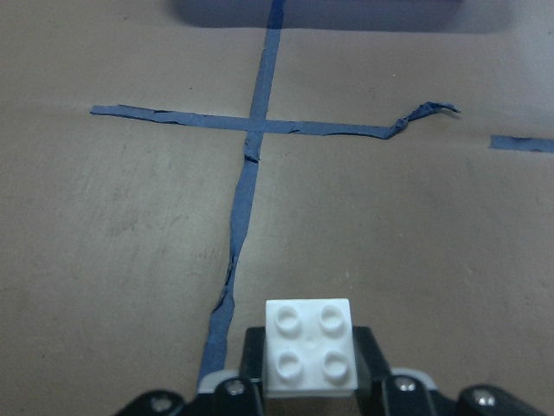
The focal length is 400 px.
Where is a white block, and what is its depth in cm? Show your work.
Pixel: (310, 361)
Edge pixels: (309, 300), (310, 395)
Span in pixels = sqrt((310 - 309)^2 + (395 - 300)^2) = 95 px
Physical span ≈ 3.3 cm
Depth = focal length * physical span / span in pixels = 400 * 3.3 / 95 = 13.9 cm
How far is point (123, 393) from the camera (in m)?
0.17
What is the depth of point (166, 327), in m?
0.18
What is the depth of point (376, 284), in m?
0.19
